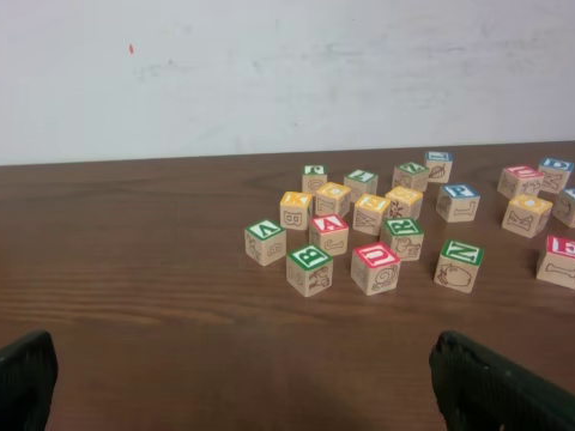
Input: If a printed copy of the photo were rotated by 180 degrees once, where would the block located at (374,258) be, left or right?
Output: left
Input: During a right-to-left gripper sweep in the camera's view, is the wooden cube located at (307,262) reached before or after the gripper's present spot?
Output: before
